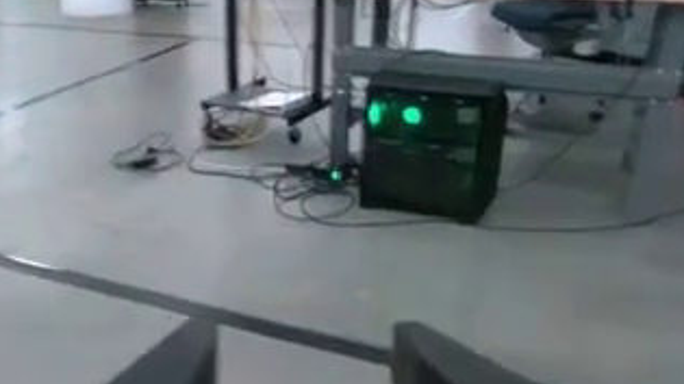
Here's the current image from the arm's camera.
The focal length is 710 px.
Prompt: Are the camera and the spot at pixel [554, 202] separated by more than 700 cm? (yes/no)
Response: No.

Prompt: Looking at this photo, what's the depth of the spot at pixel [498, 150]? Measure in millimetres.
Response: Somewhere near 2736 mm.

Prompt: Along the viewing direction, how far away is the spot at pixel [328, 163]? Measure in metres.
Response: The camera is 3.094 m from the spot at pixel [328, 163].

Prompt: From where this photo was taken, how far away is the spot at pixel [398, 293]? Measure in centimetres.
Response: Maybe 221.4 cm.

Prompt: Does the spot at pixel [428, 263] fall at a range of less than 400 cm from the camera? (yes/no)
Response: Yes.

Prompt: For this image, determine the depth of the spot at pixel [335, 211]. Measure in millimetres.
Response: It's 2736 mm away.

